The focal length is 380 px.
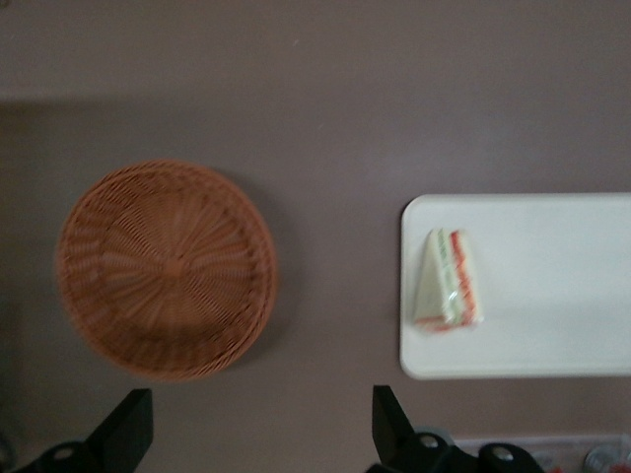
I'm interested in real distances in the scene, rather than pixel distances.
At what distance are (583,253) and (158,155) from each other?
2.052 feet

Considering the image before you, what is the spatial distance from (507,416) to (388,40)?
0.575 m

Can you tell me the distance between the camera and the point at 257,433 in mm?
571

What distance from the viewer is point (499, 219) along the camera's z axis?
0.546 meters

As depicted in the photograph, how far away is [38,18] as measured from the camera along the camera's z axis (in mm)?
524

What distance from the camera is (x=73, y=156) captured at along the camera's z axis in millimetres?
537

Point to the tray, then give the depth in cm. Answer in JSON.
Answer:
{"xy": [552, 295], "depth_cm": 55.5}

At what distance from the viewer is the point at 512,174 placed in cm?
54.4

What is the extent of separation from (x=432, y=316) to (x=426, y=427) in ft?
0.605

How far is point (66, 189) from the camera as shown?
0.541m

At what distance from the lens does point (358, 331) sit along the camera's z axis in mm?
561

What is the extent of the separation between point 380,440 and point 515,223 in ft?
1.642

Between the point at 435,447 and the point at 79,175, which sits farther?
the point at 79,175

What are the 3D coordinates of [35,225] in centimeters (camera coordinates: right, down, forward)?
(-40.6, -2.3, 54.5)

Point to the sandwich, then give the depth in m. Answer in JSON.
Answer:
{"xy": [449, 283], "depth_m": 0.500}

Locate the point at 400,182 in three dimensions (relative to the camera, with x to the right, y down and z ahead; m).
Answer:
(0.117, -0.083, 0.544)

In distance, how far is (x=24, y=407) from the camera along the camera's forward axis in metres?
0.566
